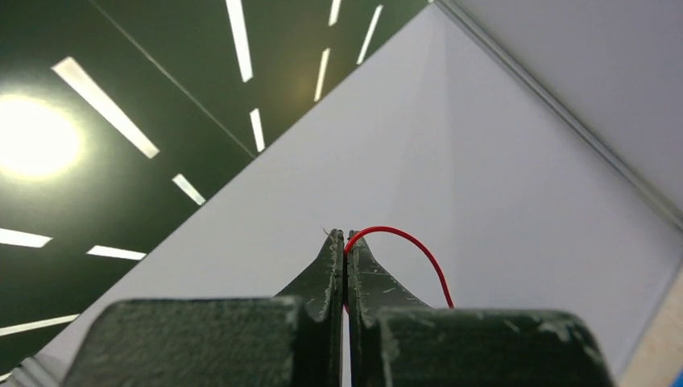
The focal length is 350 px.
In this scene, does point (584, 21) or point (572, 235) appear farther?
point (572, 235)

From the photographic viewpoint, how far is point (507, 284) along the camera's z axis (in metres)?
0.819

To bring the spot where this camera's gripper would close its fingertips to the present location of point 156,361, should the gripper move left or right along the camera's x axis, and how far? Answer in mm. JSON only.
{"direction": "left", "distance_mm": 17}

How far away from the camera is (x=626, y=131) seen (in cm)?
84.9

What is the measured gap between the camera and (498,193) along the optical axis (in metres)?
0.862

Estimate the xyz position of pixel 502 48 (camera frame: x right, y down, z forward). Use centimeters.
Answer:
(41.9, -39.0, 93.3)

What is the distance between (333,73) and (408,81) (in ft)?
4.449

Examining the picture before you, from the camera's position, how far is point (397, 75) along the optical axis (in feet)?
2.915

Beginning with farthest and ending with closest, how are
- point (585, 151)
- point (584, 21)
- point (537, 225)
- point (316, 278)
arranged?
point (585, 151)
point (537, 225)
point (584, 21)
point (316, 278)

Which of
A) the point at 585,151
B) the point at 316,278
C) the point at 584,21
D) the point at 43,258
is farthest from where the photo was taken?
the point at 43,258

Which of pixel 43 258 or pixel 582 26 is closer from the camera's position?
pixel 582 26

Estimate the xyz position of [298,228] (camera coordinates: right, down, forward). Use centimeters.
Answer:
(-10.7, 7.7, 76.8)

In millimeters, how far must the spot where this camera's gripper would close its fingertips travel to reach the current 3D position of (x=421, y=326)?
116

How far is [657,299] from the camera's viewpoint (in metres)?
0.855

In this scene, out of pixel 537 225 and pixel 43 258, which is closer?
pixel 537 225

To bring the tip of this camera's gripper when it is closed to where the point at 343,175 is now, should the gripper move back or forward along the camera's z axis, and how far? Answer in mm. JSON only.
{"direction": "forward", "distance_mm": 660}

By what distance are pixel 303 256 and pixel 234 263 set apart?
0.144 metres

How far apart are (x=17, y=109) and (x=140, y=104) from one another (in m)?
0.367

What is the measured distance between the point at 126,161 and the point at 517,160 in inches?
54.17

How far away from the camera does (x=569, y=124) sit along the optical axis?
93.0 cm

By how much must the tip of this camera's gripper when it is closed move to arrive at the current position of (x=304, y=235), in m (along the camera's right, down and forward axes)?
(-0.093, 0.074, 0.618)

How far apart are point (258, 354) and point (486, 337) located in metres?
0.021

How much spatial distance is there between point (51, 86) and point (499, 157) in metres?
1.501

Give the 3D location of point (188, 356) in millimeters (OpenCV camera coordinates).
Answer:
(-15, 15, 32)

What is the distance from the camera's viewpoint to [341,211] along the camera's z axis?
0.791m

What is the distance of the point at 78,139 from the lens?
4.110 feet

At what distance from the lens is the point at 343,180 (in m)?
0.807
